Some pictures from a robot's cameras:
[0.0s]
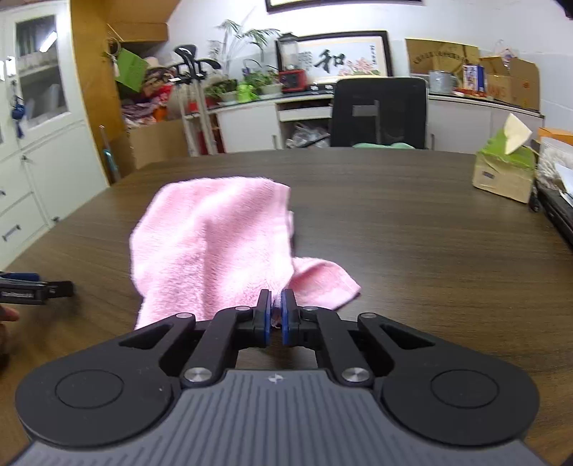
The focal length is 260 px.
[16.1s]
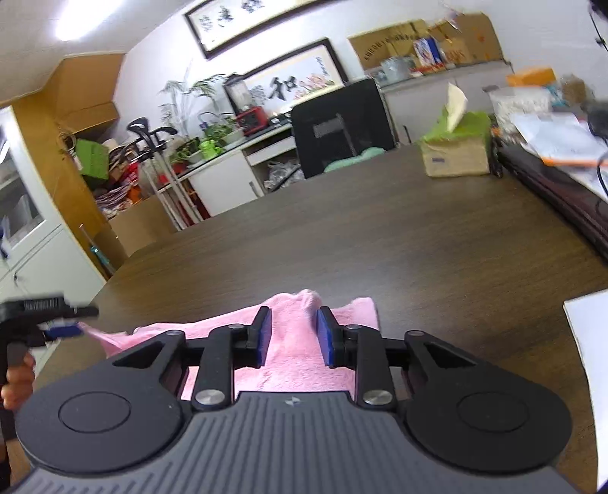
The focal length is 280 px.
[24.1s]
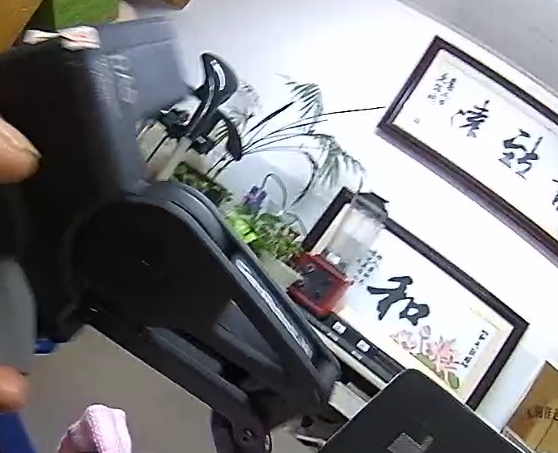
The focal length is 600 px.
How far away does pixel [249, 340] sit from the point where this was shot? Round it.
18 centimeters.
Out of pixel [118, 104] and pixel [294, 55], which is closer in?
Pixel [118, 104].
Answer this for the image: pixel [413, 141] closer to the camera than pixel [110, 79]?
Nope.
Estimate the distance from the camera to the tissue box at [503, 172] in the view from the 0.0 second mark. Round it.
26 centimeters.
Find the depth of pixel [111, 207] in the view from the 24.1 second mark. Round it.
16 centimeters.
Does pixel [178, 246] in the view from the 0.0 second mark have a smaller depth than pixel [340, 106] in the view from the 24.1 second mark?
Yep.
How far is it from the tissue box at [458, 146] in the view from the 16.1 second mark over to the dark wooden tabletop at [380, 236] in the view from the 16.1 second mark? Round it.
17 centimeters.
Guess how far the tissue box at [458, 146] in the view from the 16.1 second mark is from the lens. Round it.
30 centimeters.
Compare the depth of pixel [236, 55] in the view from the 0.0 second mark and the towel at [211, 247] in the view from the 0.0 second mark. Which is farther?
Pixel [236, 55] in the view from the 0.0 second mark.
